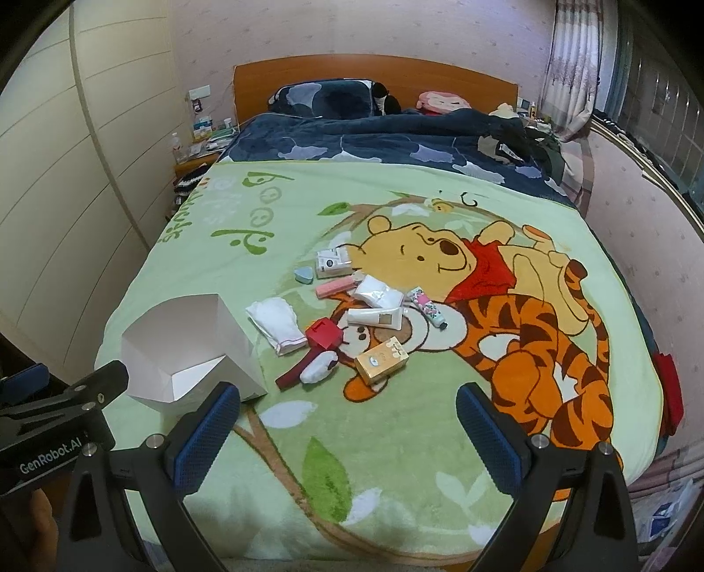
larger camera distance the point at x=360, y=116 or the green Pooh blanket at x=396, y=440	The point at x=360, y=116.
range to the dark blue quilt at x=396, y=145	1042 mm.
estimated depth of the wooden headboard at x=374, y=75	1204 mm.
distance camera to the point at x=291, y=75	1199 mm.
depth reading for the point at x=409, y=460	376 mm.
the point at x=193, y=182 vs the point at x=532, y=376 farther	The point at x=193, y=182.
